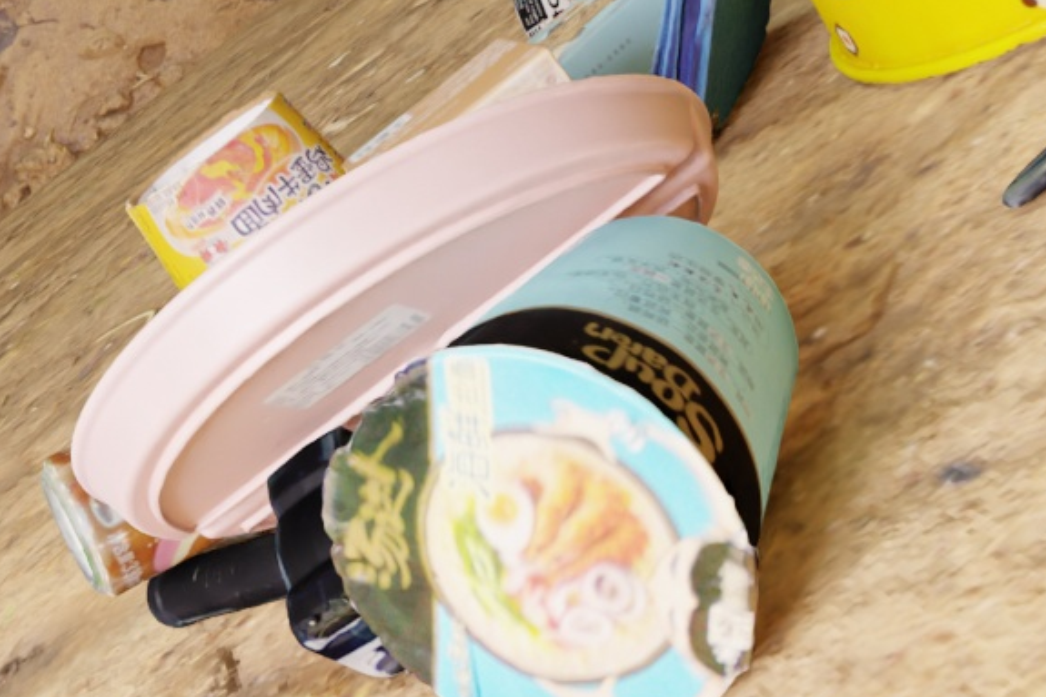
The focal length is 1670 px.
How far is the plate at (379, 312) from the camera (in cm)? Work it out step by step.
Endpoints: (94, 500), (689, 88)
Real span ≈ 23.1 cm
Span in the image = √((689 − 94)² + (500 − 88)²) = 724 px
Distance from the camera = focal length × real span ÷ span in the image = 1670 × 23.1 ÷ 724 = 53.3 cm
